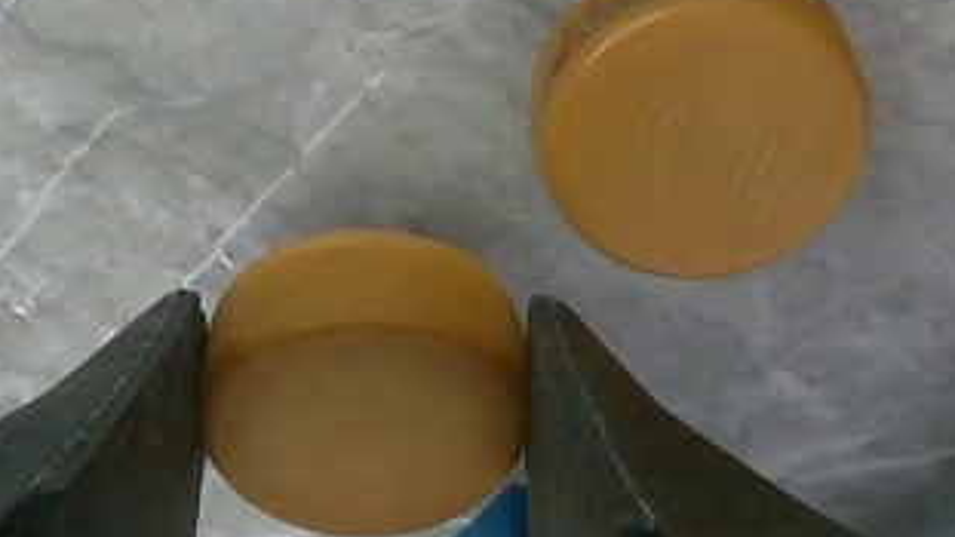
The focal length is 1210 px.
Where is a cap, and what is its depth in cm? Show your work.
Pixel: (701, 96)
Endpoints: (541, 168), (855, 63)
Apparent size = √((855 - 541)² + (168 - 63)²) = 331 px
Physical size ≈ 3.8 cm
Distance = focal length × physical size / apparent size = 1210 × 3.8 / 331 = 13.9 cm
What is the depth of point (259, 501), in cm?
13.7
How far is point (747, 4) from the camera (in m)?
0.14
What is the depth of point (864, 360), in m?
0.17
